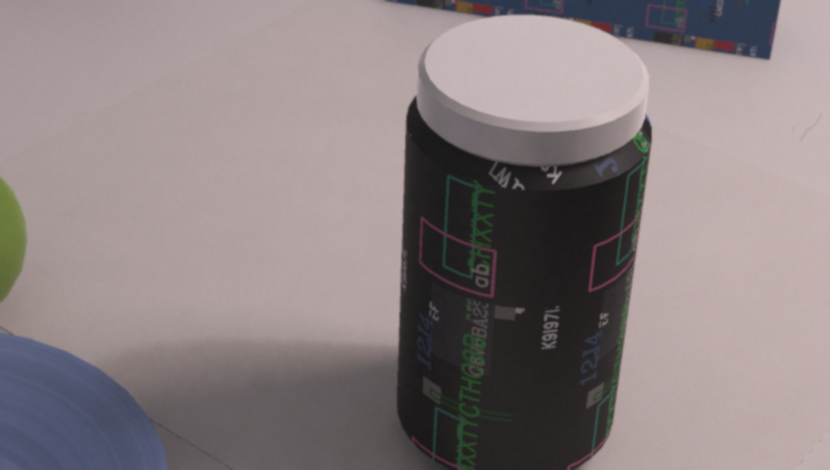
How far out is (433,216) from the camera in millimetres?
482

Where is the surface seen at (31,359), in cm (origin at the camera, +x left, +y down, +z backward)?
(13.3, 4.3, -55.1)

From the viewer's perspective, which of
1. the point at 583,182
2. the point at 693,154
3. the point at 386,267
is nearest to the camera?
the point at 583,182

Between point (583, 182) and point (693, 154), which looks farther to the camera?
point (693, 154)

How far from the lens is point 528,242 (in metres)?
0.470

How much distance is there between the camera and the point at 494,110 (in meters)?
0.457

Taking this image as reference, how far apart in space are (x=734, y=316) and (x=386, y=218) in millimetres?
148

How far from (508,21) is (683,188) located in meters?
0.209

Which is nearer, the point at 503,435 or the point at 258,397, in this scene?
the point at 503,435

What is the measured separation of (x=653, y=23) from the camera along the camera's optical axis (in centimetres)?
79.0

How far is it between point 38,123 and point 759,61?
34.7 cm

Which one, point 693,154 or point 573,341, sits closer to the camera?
point 573,341

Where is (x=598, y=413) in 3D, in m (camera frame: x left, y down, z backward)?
(-0.061, 0.059, -0.526)

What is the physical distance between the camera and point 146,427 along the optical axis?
1.711 feet

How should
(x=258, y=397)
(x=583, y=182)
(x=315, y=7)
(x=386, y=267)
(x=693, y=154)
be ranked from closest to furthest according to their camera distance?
(x=583, y=182) → (x=258, y=397) → (x=386, y=267) → (x=693, y=154) → (x=315, y=7)

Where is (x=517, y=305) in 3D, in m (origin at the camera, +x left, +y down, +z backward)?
(-0.031, 0.021, -0.484)

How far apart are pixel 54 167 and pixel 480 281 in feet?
0.887

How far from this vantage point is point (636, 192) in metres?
0.482

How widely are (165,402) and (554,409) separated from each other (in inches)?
5.61

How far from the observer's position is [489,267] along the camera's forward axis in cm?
47.8

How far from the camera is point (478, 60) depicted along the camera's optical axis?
481 mm

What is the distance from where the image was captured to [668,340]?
0.600m

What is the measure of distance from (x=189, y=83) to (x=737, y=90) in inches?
10.24
